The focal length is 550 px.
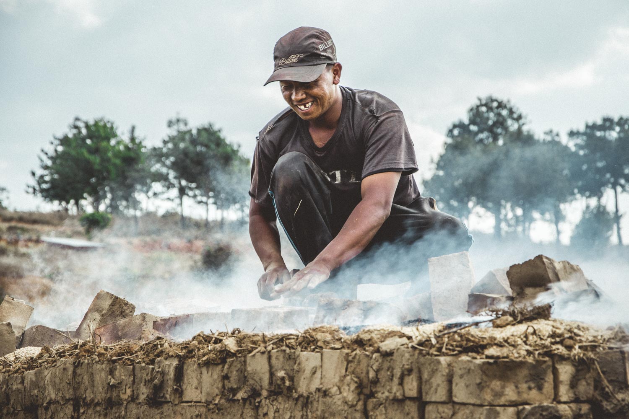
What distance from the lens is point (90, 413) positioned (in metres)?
2.66

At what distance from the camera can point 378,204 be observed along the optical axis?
9.46 ft

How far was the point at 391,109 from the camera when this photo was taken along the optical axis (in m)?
3.21

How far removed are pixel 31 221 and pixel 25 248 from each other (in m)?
8.65

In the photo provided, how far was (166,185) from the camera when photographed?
2942 cm

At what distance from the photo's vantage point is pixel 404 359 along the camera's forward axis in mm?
1831

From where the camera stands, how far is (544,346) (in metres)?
1.72

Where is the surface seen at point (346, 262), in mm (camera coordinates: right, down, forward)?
(195, 323, 3373)

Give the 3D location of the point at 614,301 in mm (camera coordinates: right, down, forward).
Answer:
(1174, 361, 2174)

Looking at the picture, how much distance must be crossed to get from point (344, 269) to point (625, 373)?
1.87 meters

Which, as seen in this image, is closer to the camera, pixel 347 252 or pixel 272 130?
pixel 347 252

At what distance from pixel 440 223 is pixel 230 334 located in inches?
64.0

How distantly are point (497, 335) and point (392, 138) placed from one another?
4.68 feet

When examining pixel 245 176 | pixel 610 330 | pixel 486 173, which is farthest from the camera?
pixel 245 176

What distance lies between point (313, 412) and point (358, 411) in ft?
0.63

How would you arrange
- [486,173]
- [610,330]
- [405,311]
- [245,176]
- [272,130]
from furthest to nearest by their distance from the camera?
[245,176], [486,173], [272,130], [405,311], [610,330]

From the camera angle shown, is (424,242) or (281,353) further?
(424,242)

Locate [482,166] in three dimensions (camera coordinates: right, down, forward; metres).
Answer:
(7.59, -1.94, 25.08)

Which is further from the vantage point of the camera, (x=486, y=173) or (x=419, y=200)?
(x=486, y=173)

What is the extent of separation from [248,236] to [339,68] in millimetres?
23286

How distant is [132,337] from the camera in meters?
3.11

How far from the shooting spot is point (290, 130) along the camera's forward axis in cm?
344

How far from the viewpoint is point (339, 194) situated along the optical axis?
3.35 meters
